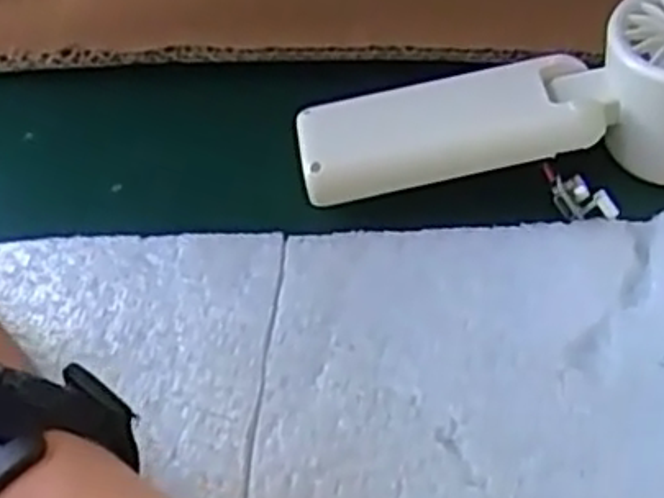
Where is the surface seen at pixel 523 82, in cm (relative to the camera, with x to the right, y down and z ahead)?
(6.8, -5.9, 34.4)

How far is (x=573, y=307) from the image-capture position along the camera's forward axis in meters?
0.302

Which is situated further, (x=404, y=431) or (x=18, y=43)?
(x=18, y=43)

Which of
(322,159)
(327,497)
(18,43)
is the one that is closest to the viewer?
(327,497)

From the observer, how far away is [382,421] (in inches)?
11.21

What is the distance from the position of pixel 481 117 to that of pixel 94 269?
0.451ft

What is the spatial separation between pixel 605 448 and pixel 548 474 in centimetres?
1.8

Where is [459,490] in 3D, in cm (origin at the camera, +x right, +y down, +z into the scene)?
(3.5, 6.7, 27.2)

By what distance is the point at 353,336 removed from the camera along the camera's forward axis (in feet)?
0.991

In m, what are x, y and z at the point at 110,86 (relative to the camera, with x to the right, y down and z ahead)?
(-0.084, -0.063, 0.392)

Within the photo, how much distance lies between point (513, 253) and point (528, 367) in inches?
1.79

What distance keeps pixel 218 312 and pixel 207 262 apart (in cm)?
2.3

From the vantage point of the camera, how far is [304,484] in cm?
27.4

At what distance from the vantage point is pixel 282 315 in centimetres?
30.9

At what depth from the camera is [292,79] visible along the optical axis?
389mm

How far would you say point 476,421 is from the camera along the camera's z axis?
283mm

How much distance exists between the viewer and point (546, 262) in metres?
0.315

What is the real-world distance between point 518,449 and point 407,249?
0.080 meters

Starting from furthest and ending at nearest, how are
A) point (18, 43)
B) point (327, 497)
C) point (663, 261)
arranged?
point (18, 43), point (663, 261), point (327, 497)

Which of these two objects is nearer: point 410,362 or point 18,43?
point 410,362

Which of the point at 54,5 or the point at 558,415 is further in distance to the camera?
the point at 54,5

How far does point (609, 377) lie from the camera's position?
286mm

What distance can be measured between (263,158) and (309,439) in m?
0.120
